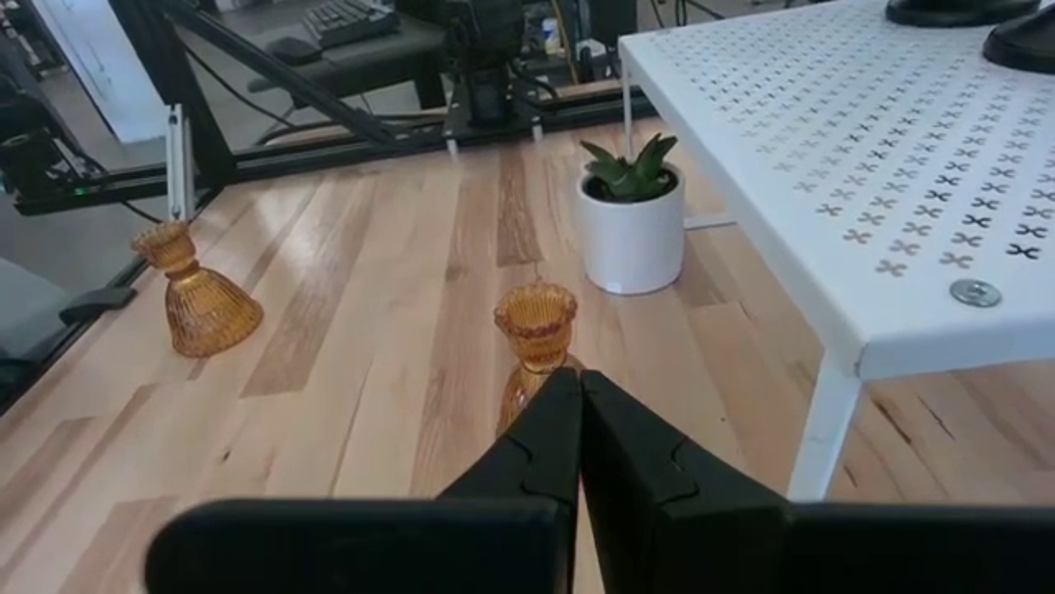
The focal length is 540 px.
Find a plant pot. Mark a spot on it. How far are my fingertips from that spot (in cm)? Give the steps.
Where the fingertips would meet: at (579, 391), depth ≈ 10.9 cm
Plant pot: at (632, 233), depth ≈ 35.7 cm
Forward = object depth − fingertip depth = 35.7 − 10.9 = 24.8 cm
Right of the fingertips ≈ 5.9 cm
Down from the fingertips ≈ -6.3 cm
Total distance = √(forward² + right² + down²) = √(24.8² + 5.9² + (-6.3)²) = 26.3 cm
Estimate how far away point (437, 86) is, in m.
0.978
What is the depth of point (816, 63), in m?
0.268
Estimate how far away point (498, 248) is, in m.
0.468
